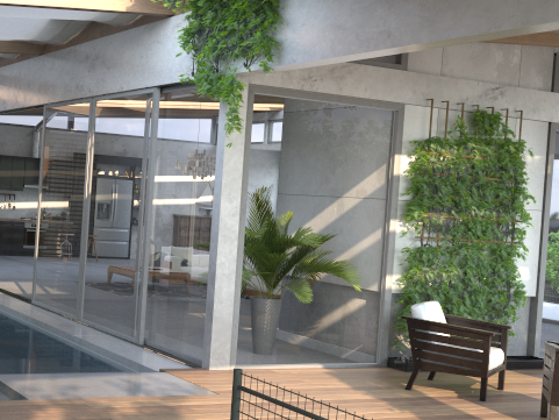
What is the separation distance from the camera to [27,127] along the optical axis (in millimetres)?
23900

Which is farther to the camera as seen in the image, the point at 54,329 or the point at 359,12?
the point at 54,329

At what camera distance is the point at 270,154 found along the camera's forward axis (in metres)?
9.74

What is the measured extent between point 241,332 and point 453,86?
11.2ft

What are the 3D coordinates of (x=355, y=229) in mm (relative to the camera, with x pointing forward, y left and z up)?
(10284, -738, -196)

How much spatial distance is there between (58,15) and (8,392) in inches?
186

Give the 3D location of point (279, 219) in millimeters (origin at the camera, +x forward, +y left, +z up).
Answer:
(9820, 5, -89)

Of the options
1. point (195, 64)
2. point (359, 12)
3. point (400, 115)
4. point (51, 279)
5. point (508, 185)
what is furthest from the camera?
point (51, 279)

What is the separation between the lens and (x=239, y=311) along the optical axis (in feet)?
31.6

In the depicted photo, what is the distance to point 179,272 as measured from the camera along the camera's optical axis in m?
10.3

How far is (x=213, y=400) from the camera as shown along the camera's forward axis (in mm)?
7988

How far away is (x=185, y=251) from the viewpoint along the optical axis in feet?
33.4

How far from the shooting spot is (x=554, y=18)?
6100 mm

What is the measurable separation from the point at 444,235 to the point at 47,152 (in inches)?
227

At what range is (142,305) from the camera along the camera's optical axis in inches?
424

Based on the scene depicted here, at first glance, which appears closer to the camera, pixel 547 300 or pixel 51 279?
pixel 547 300

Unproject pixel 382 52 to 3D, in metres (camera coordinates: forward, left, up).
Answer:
(7.62, -0.75, 1.14)

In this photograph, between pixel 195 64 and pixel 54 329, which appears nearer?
pixel 195 64

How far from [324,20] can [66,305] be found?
241 inches

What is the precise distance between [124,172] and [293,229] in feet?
8.01

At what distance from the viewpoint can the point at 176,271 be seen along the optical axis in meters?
10.3

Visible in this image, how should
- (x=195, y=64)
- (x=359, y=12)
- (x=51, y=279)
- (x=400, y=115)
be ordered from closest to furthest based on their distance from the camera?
(x=359, y=12), (x=195, y=64), (x=400, y=115), (x=51, y=279)

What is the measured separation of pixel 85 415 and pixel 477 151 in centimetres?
540
